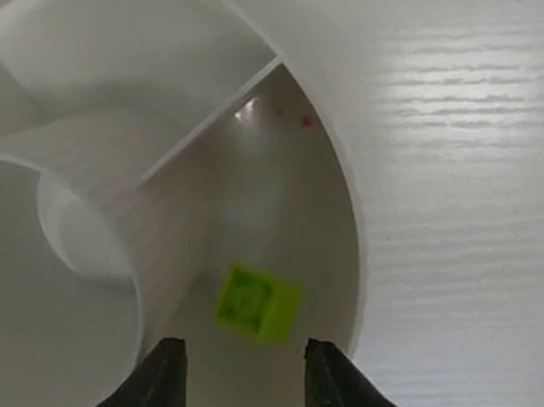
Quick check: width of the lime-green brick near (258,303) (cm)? 2.5
